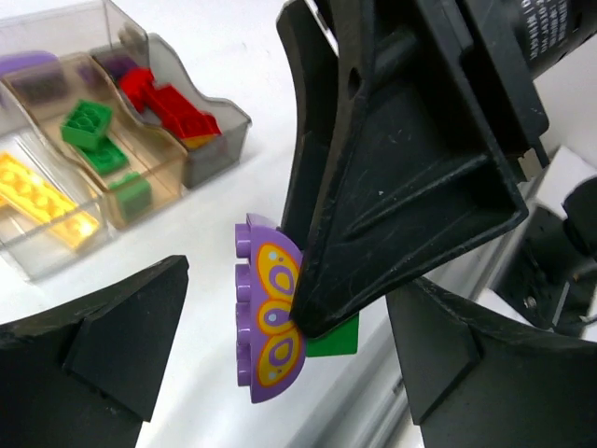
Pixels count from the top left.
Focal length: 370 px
Which would the camera see as farther away: the yellow plate at pixel [37, 196] or pixel [81, 426]? Format: JSON
Answer:
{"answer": "yellow plate at pixel [37, 196]"}
which is deeper pixel [401, 306] or pixel [126, 203]
Format: JSON
Answer:
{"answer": "pixel [126, 203]"}
What's the z-distance of pixel [477, 393] from the camera? Report lengths in cm. Format: JSON
Answer:
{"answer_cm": 7.2}
Distance from camera to pixel [287, 413]: does it exceed 13 centimeters? Format: JSON
Answer:
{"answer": true}
